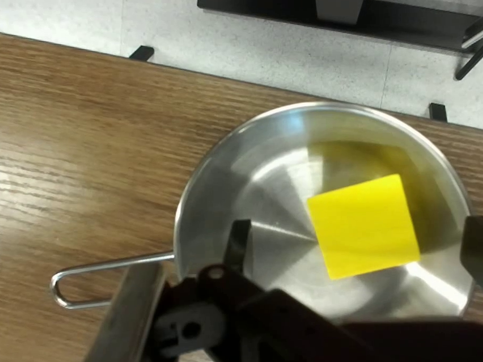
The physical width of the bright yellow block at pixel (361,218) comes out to 0.041 m.
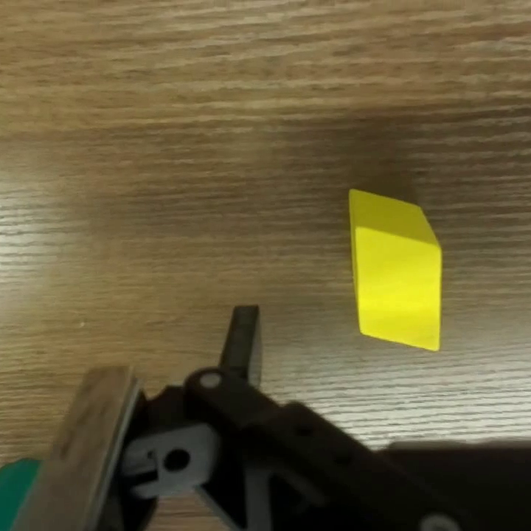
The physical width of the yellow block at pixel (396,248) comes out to 0.027 m.
